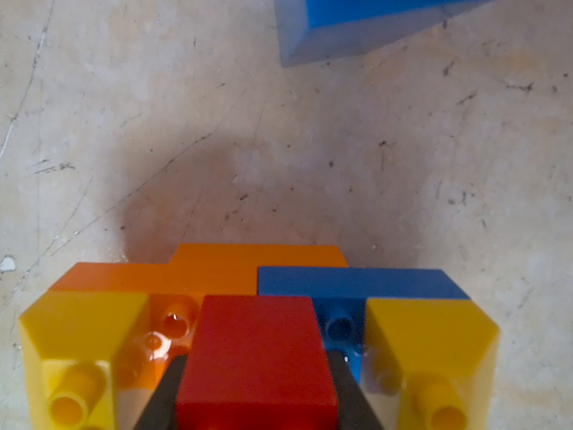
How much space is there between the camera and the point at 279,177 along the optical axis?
13.1 centimetres

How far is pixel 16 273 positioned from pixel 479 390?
15.4cm

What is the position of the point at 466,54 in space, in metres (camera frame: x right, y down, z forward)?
(0.061, -0.051, 0.124)

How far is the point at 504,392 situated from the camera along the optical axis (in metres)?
0.167

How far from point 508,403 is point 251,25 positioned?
0.580 feet

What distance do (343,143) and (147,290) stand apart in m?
0.079

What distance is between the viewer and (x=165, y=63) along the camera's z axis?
0.378 feet

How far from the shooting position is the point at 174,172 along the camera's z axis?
127 millimetres

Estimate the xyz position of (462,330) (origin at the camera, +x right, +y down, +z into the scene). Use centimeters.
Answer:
(4.1, 2.5, 9.4)

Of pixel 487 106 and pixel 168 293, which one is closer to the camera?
pixel 168 293

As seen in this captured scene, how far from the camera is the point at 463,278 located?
0.491 feet

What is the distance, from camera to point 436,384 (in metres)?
0.081

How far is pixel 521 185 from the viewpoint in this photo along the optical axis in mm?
140

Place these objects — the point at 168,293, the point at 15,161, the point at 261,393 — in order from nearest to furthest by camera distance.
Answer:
the point at 261,393
the point at 168,293
the point at 15,161

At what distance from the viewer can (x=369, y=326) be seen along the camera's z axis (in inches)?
3.93

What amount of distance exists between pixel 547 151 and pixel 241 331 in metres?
0.125

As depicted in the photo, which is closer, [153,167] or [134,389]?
[134,389]

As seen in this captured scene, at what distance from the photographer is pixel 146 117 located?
0.393 ft

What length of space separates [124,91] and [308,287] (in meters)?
0.086

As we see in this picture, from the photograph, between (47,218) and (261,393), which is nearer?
(261,393)

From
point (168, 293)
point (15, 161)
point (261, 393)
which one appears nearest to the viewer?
point (261, 393)

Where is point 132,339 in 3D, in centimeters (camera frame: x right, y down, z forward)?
(-3.8, 2.8, 8.7)

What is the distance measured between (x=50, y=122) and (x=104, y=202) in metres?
0.032
